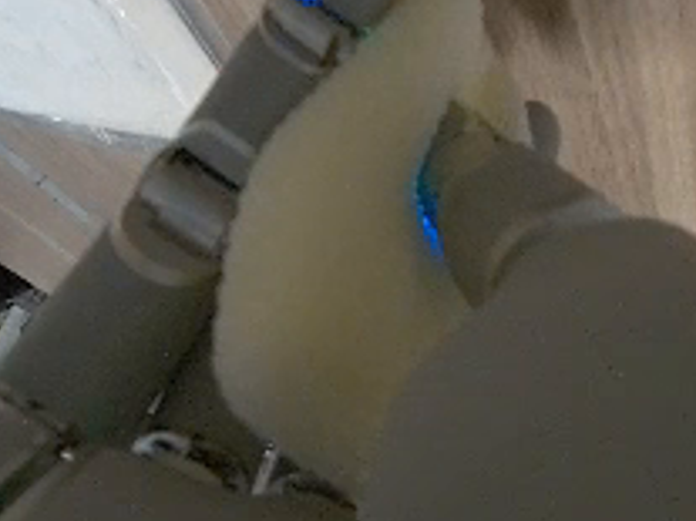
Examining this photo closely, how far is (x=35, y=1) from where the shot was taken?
0.835 feet

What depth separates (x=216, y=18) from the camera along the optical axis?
0.226m

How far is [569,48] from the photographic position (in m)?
0.169

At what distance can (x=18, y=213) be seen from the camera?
1.711 feet

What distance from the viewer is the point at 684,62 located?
0.156m

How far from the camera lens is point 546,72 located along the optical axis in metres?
0.179
